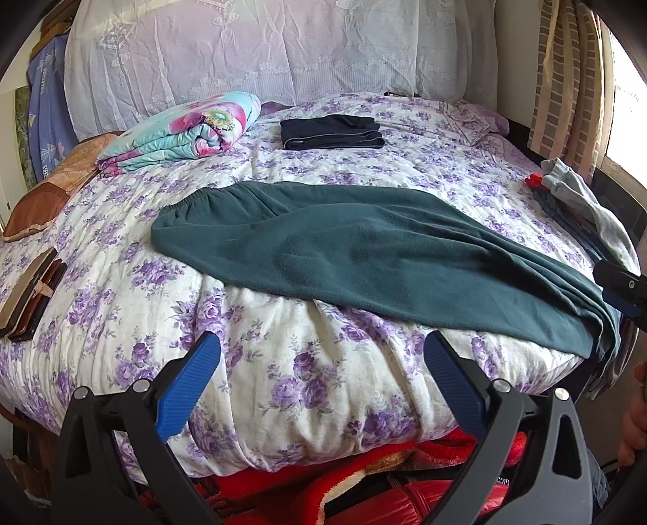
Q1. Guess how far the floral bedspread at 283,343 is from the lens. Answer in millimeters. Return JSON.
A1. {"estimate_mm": 177}

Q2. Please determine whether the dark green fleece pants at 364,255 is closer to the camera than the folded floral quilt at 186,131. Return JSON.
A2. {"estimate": true}

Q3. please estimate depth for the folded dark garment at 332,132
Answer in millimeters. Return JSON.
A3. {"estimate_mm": 557}

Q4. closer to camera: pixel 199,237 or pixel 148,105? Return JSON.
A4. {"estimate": "pixel 199,237"}

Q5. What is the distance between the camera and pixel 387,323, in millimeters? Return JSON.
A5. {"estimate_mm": 192}

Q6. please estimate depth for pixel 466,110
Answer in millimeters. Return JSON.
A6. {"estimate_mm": 719}

